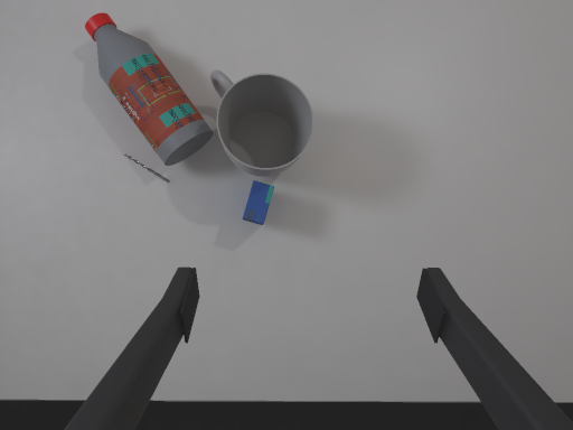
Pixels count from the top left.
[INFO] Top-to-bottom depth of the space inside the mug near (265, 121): 97 mm
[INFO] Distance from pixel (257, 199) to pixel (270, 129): 104 mm
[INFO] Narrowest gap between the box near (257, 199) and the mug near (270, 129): 6 mm
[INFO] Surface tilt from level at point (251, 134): 0 degrees
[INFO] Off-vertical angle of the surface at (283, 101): 4 degrees
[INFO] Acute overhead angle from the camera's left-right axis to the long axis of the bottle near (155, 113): 54 degrees
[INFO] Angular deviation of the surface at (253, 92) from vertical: 3 degrees
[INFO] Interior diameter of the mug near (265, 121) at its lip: 90 mm
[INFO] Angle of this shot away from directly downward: 5 degrees
